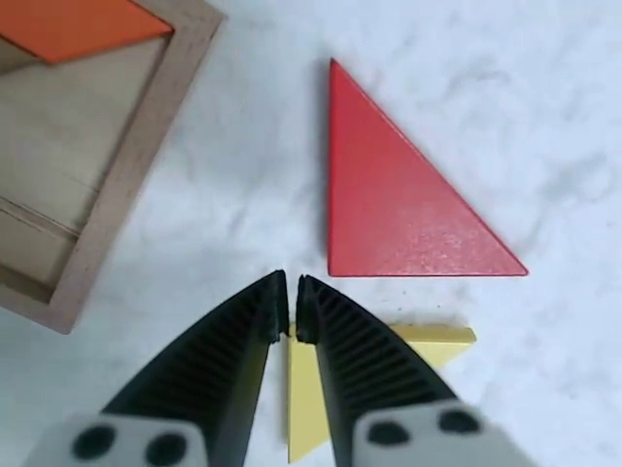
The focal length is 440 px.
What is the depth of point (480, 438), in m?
0.07
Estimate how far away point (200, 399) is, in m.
0.08
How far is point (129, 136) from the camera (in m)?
0.13
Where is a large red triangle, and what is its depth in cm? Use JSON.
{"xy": [398, 204], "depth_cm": 13.6}
